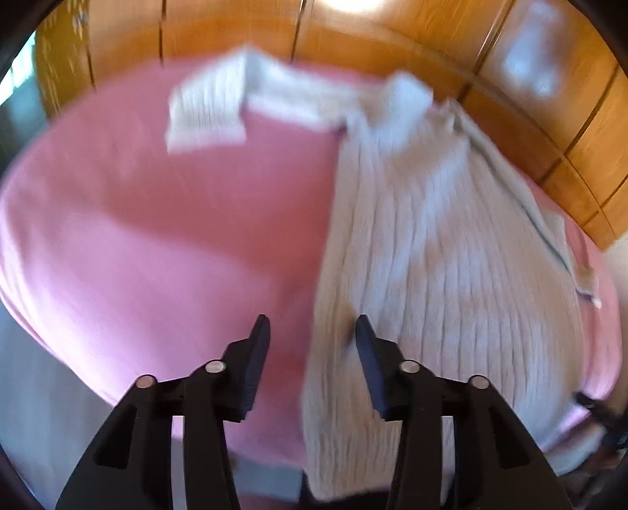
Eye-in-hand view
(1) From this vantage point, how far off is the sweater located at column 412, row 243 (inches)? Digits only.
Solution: 6.2
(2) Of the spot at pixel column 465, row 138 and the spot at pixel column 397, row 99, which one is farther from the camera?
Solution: spot at pixel column 465, row 138
